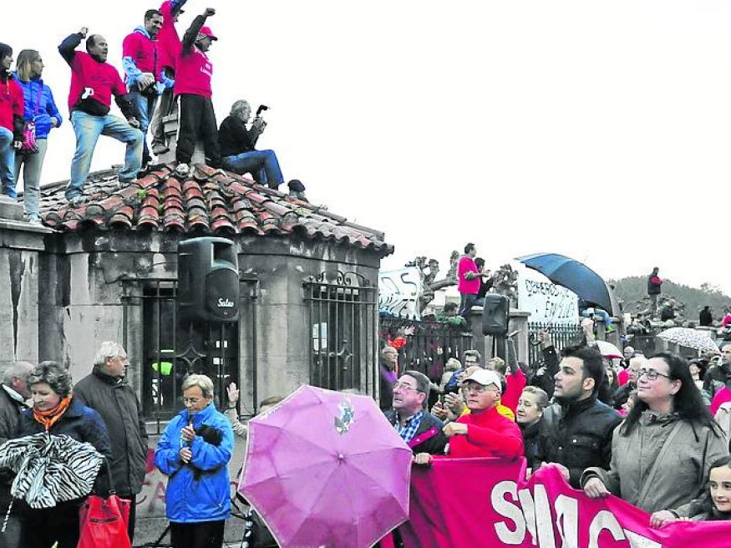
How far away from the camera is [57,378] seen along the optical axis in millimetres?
6447

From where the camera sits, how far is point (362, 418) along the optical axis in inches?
241

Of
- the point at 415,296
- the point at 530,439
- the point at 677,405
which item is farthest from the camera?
the point at 415,296

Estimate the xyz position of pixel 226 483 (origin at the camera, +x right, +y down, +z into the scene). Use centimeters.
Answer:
(-103, 156, 735)

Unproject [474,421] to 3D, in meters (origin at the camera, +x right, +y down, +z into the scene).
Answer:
(0.73, 0.99, 6.59)

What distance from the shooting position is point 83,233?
34.9 ft

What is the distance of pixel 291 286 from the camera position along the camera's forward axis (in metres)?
11.1

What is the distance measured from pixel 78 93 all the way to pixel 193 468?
6.48 metres

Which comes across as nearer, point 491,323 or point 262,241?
point 262,241

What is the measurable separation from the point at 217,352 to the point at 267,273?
40.4 inches

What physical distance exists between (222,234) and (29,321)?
88.4 inches

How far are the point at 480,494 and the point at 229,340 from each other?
16.9ft

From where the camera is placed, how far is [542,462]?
273 inches

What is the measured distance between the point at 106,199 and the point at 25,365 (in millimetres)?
4320

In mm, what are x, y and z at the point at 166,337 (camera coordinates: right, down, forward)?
(-2164, 687, 10770)

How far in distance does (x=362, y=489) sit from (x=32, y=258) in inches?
200

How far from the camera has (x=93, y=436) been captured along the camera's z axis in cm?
667

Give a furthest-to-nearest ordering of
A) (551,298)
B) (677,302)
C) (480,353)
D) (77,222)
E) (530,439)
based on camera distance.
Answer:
1. (677,302)
2. (551,298)
3. (480,353)
4. (77,222)
5. (530,439)

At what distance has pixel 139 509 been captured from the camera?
10.2 metres

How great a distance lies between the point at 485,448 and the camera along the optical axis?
640cm

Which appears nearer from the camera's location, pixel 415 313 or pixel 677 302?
pixel 415 313

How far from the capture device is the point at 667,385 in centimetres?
577

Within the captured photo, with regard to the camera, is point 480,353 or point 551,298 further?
point 551,298
